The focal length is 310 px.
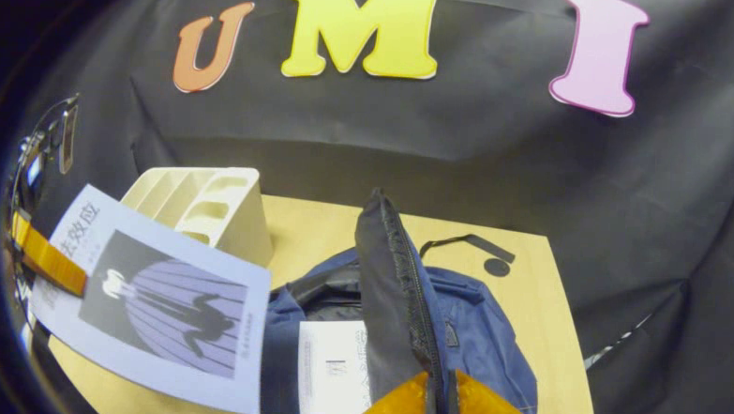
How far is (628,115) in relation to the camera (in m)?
0.389

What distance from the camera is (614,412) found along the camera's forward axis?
521mm

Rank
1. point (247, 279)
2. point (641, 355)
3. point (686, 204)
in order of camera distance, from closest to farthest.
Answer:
point (247, 279)
point (686, 204)
point (641, 355)

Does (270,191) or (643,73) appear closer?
(643,73)

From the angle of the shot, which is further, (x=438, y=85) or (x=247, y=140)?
(x=247, y=140)

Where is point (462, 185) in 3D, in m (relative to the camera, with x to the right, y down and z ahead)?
(0.201, -0.057, 0.638)

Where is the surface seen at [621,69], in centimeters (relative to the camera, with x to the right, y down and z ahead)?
(40.2, -31.1, 35.4)

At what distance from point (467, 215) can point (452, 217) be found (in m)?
0.036

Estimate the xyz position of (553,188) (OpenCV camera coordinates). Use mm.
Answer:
(376, -61, 556)

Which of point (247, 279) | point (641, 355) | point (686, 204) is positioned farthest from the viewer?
point (641, 355)

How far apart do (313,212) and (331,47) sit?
1.463ft

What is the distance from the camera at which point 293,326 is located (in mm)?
426

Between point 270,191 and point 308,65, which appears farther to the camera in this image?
point 270,191

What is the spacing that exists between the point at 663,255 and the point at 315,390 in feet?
2.595

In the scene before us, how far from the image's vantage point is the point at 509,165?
0.571 metres

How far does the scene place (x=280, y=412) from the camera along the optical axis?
1.001 ft

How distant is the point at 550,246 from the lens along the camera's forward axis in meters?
0.636

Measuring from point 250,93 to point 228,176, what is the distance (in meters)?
0.307

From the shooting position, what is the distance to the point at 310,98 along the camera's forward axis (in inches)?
25.96

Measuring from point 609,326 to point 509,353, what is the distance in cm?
62.9

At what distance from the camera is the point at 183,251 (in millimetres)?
276

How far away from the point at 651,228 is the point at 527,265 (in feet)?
1.043

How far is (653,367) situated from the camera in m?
0.457
